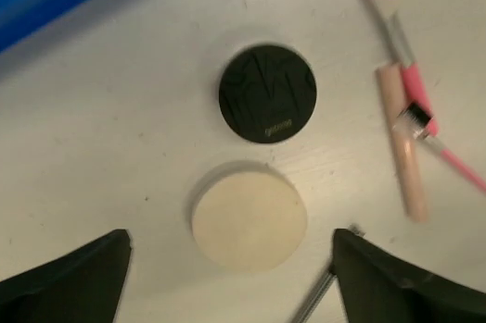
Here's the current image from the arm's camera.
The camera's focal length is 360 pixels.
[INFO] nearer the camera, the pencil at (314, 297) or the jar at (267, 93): the jar
